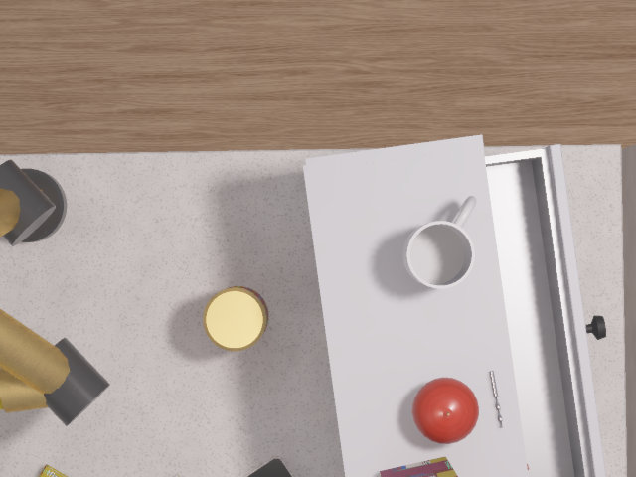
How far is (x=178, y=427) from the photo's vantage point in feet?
6.895

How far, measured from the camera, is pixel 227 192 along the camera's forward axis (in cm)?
210.4

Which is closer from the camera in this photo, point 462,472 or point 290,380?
point 462,472

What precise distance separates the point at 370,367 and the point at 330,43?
4.240 ft

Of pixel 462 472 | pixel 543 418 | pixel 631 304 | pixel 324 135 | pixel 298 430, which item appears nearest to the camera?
pixel 462 472

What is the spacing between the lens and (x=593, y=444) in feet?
6.076

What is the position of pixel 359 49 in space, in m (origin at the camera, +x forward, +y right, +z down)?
(3.035, 0.073, -0.335)

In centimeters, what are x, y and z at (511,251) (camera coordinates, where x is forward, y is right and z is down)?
(196.1, 22.1, 1.5)

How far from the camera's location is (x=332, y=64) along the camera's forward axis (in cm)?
303.5

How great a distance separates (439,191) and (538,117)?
1234mm

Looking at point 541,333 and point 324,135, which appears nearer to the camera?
point 541,333

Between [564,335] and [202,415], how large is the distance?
18.94 inches

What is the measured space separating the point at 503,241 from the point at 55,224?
0.540 metres

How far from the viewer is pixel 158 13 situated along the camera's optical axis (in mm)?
3036

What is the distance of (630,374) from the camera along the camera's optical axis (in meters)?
2.348

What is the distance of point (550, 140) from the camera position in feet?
9.954

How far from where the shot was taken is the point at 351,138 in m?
3.034
